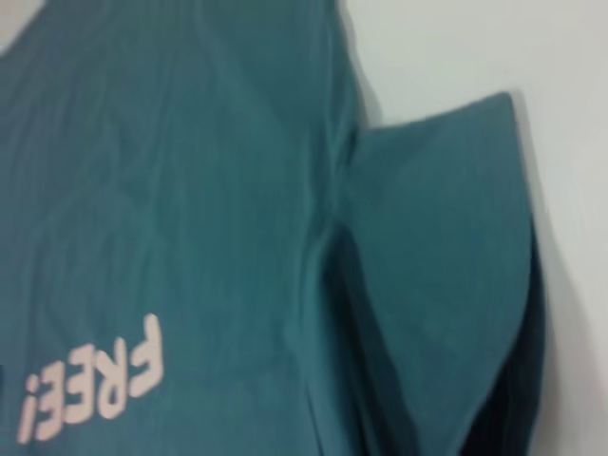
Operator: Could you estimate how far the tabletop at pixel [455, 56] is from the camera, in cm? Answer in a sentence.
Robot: I'd estimate 28.2 centimetres.
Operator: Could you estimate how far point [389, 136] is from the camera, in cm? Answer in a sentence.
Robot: I'd estimate 29.3 centimetres.
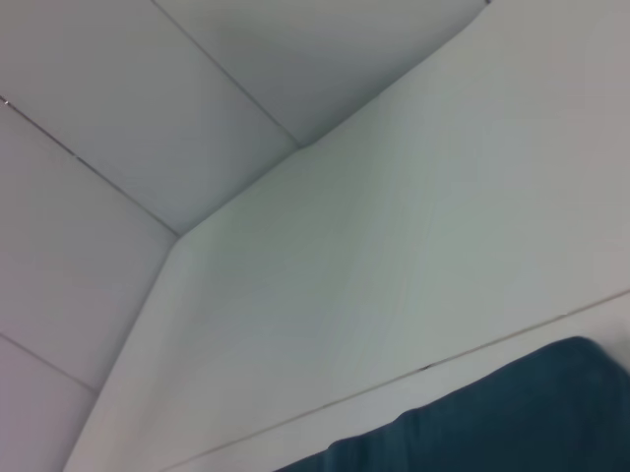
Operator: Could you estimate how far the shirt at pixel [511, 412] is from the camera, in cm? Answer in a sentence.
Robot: I'd estimate 39.4 centimetres.
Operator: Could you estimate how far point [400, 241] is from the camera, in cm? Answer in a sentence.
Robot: I'd estimate 62.4 centimetres.
